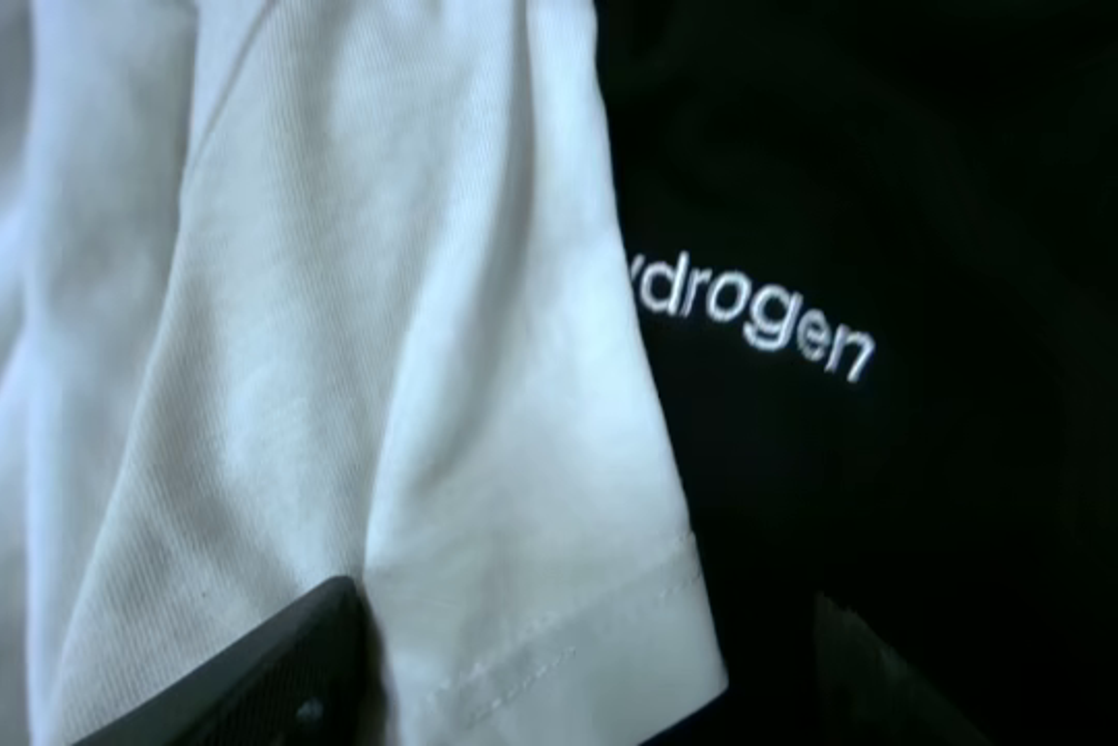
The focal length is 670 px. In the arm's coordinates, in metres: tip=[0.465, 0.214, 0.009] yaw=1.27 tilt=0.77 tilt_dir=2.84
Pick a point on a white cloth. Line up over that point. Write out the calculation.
White cloth: at (309, 386)
Where the gripper would land: (586, 612)
Offset right in the image ≈ -0.044 m
Offset up in the image ≈ 0.033 m
Image right, in the arm's axes = (cos(yaw), sin(yaw)) = (cos(1.27), sin(1.27)) = (0.296, 0.955)
Image up, in the arm's axes = (-sin(yaw), cos(yaw)) = (-0.955, 0.296)
Move = offset right × image right + offset up × image up = -0.044 × (0.296, 0.955) + 0.033 × (-0.955, 0.296) = (-0.045, -0.032) m
Goal = tip + move = (0.465, 0.214) + (-0.045, -0.032) = (0.420, 0.182) m
Distance to move = √((-0.045)² + (-0.032)²) = 0.055 m
Lined up before moving (within 0.02 m)? 0.055 ≥ 0.02, so no
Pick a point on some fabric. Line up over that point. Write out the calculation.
Fabric: at (934, 185)
Where the gripper would land: (586, 612)
Offset right in the image ≈ 0.062 m
Offset up in the image ≈ 0.074 m
Image right, in the arm's axes = (cos(yaw), sin(yaw)) = (cos(1.27), sin(1.27)) = (0.296, 0.955)
Image up, in the arm's axes = (-sin(yaw), cos(yaw)) = (-0.955, 0.296)
Move = offset right × image right + offset up × image up = 0.062 × (0.296, 0.955) + 0.074 × (-0.955, 0.296) = (-0.052, 0.081) m
Goal = tip + move = (0.465, 0.214) + (-0.052, 0.081) = (0.413, 0.295) m
Distance to move = √((-0.052)² + 0.081²) = 0.096 m
Lined up before moving (within 0.02 m)? 0.096 ≥ 0.02, so no
